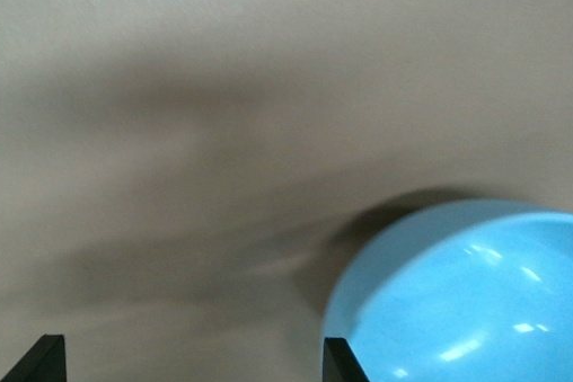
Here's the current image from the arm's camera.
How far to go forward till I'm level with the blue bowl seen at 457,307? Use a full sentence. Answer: Along where the gripper points, the separation between its tips and the blue bowl seen at 457,307 is 45 millimetres.
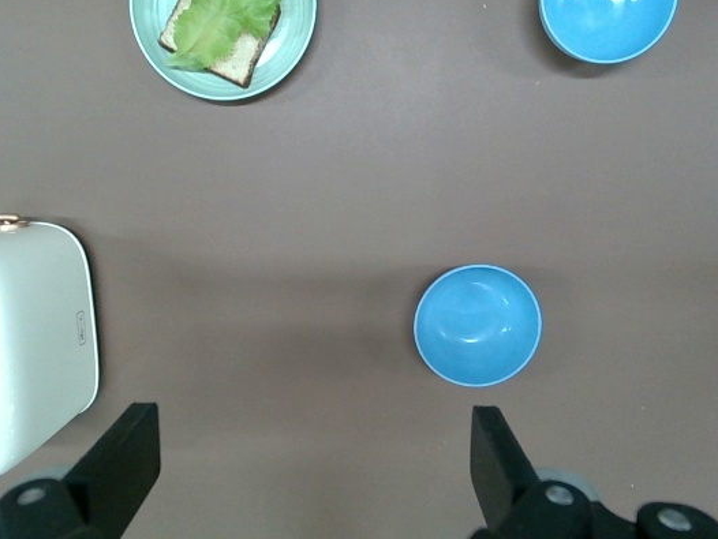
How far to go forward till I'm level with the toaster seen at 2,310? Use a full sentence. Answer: Along where the gripper points, the separation between its tips and the toaster seen at 2,310 is 300 millimetres.
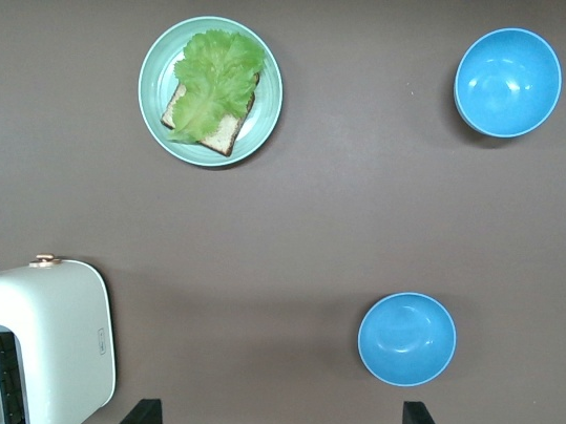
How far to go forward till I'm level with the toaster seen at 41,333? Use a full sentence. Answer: Along where the gripper points, the separation between its tips and the toaster seen at 41,333 is 300 millimetres.
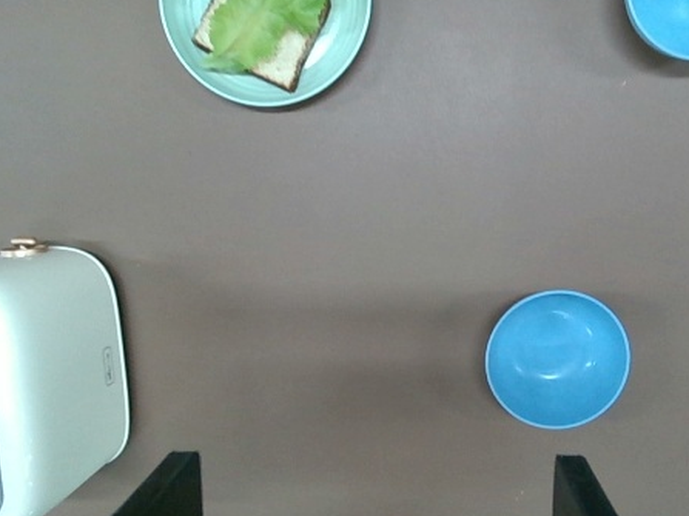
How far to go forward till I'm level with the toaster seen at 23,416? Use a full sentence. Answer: Along where the gripper points, the separation between its tips and the toaster seen at 23,416 is 297 millimetres.
